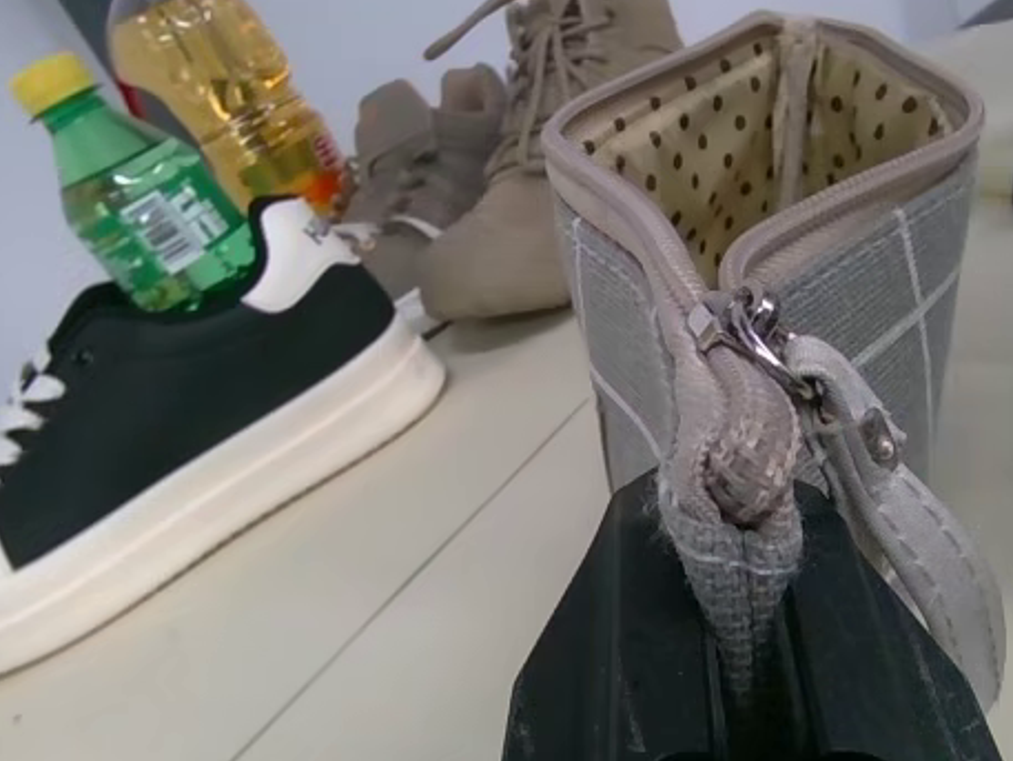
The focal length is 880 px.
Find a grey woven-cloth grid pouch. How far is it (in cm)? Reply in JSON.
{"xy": [785, 165], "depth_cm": 22.2}
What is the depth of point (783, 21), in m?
0.21
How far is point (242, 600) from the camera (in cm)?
33.2
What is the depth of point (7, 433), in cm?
34.9
